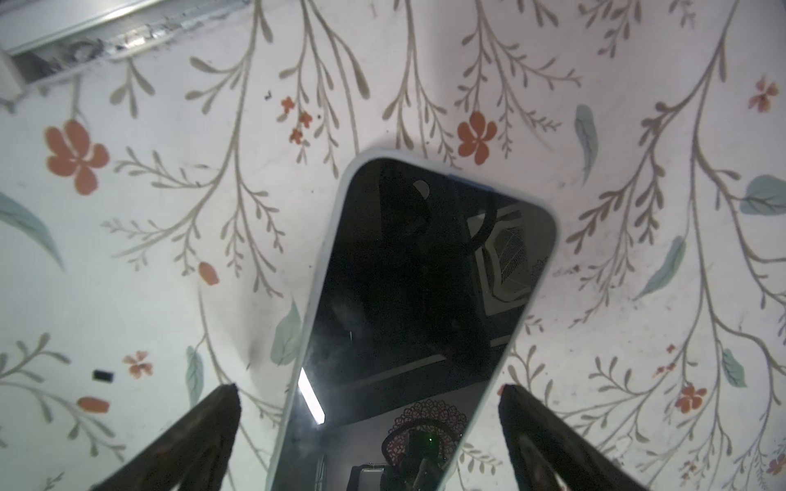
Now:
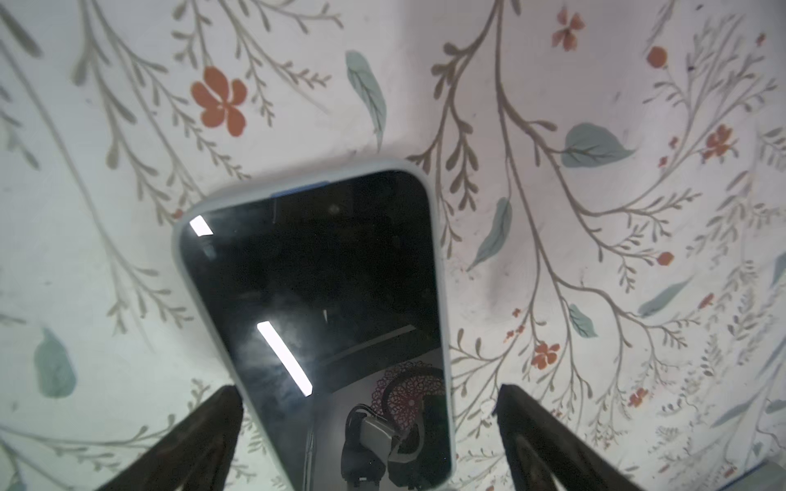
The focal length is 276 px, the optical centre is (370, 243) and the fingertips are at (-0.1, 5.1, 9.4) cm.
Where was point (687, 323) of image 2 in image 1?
out of view
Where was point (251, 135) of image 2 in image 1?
[489, 164]
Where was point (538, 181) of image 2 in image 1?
[715, 223]
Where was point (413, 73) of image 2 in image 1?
[625, 124]
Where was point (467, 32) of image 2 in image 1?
[678, 93]
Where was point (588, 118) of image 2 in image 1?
[771, 171]
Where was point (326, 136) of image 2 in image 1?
[545, 170]
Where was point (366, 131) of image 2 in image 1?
[577, 168]
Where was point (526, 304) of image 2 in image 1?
[681, 341]
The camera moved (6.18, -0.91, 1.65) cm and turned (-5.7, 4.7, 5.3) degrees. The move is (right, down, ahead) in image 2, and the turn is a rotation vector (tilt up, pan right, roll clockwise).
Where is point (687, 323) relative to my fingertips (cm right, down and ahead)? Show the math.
Same point in image 1: out of view, so can't triangulate
Depth ≈ 14.8 cm
Right of the camera ≈ 17.1 cm
Down from the camera ≈ 4.0 cm
Offset = (right, down, depth) − fingertips = (17.1, 4.0, 14.8) − (-0.1, 5.1, 9.4) = (17.2, -1.1, 5.4) cm
Between the fingers? no
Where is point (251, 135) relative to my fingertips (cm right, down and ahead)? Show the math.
Same point in image 1: (489, 164)
Lens distortion: small
Without the rotation = (489, 164) rotated by (5.7, -4.7, -5.3) degrees = (458, 126)
Disparity in x = 458 − 251 = 207 px
Pixels from centre = 458 − 370 = 88 px
Depth = (focal length × move right − pixels from centre × move ahead) ÷ disparity = (276 × 6.18 − 88 × 1.65) ÷ 207 = (1705.68 − 145.2) ÷ 207 = 1560.48 ÷ 207 = 7.5 cm
Right of the camera ≈ -3.2 cm
Down from the camera ≈ -2.8 cm
Offset = (right, down, depth) − fingertips = (-3.2, -2.8, 7.5) − (-0.1, 5.1, 9.4) = (-3.1, -7.9, -1.9) cm
Between the fingers? no
